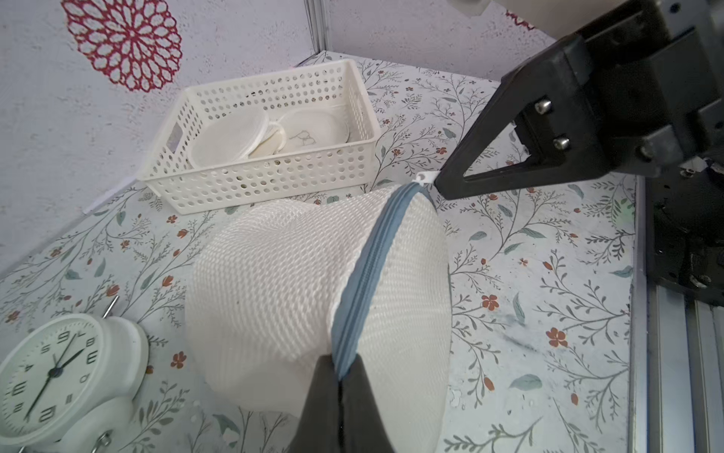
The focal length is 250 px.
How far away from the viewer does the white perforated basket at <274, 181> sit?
~39.0 cm
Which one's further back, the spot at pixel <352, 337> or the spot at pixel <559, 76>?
the spot at pixel <559, 76>
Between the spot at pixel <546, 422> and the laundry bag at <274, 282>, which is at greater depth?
the spot at pixel <546, 422>
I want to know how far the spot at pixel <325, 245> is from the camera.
~12.3 cm
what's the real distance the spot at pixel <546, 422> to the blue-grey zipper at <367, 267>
~24.7 cm
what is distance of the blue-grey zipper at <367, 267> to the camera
~10.5 cm
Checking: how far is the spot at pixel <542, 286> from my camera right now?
~28.6 cm
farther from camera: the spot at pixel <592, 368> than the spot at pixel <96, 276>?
no
